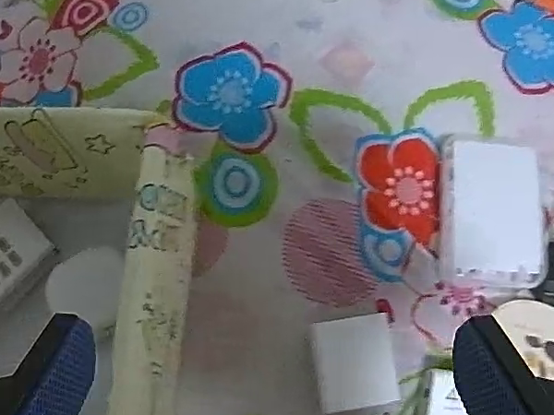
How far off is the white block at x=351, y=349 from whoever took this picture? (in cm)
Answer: ~26.6 cm
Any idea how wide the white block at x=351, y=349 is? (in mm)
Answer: ~39 mm
